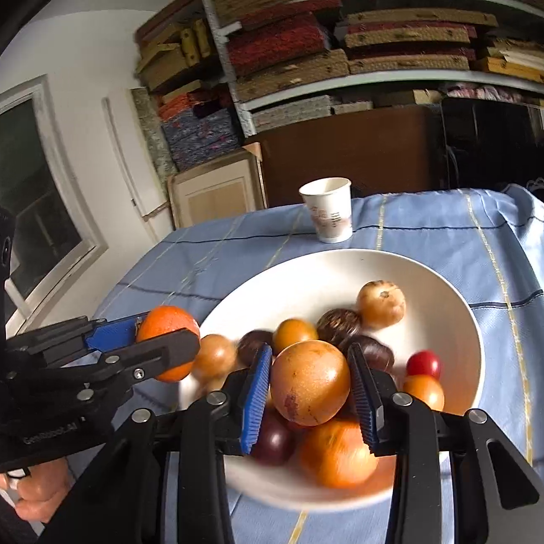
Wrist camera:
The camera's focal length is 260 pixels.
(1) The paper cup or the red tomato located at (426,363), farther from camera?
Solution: The paper cup
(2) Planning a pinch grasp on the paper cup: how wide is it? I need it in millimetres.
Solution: 59 millimetres
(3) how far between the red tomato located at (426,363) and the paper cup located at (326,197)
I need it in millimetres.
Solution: 248 millimetres
